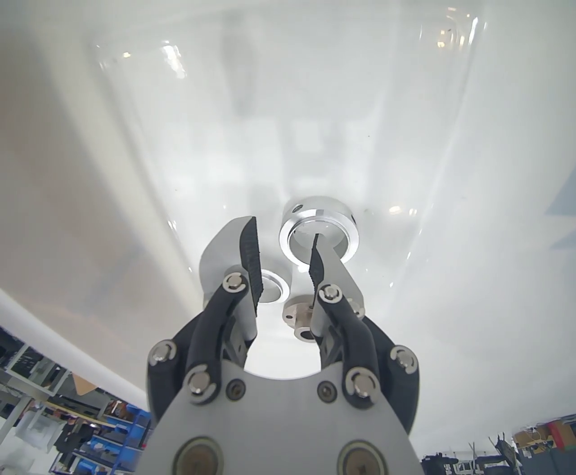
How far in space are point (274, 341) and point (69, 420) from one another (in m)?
4.382

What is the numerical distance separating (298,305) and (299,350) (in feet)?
0.349

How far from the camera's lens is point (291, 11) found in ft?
0.276

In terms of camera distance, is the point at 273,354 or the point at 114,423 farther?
the point at 114,423

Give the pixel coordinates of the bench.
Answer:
[405, 135]

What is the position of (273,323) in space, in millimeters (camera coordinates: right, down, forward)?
(-8, 92, 236)

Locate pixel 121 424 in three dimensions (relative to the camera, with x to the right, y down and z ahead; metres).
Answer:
(-2.457, 2.843, 3.041)

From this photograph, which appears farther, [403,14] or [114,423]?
[114,423]

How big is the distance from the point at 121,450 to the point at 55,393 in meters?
1.379

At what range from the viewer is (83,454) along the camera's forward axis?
2.538m

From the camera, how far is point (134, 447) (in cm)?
308.6

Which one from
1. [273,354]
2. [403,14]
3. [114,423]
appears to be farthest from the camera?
[114,423]

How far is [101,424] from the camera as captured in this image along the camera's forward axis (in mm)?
2658

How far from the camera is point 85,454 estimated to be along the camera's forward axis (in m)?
2.605

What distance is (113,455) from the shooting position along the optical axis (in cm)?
292.2

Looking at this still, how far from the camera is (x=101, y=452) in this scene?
2.838 meters

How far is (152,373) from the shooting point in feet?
0.214

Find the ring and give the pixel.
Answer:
(287, 240)

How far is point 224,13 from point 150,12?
3.4 cm
